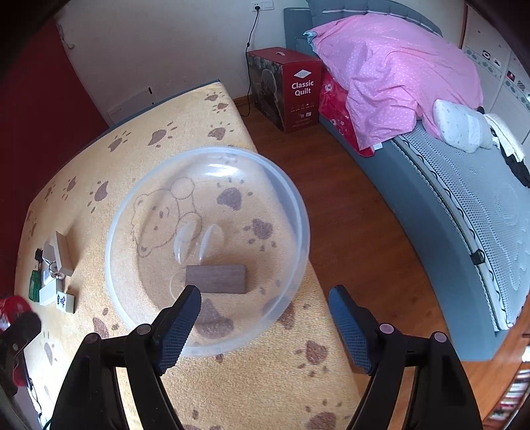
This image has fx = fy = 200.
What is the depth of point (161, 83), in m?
1.083
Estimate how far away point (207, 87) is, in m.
0.374
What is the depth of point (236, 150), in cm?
22.0
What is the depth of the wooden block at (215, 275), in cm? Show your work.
True size ~ 2.6 cm
Endpoints: (215, 265), (215, 293)
Size in the image = 293 - 265 = 28 px
Depth = focal length * true size / size in the image = 200 * 2.6 / 28 = 18.6 cm
